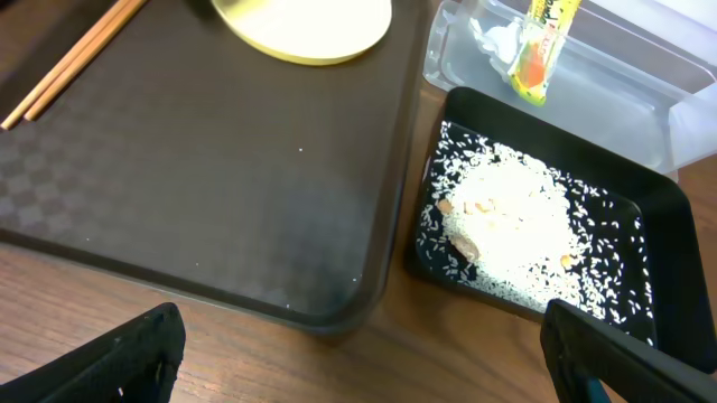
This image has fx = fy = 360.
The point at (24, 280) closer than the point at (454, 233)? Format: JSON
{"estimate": true}
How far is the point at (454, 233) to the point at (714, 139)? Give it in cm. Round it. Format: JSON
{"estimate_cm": 31}
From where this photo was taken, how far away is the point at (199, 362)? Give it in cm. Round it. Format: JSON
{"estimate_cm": 23}
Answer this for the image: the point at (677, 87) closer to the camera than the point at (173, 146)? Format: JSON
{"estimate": false}
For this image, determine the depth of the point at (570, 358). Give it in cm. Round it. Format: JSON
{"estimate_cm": 8}
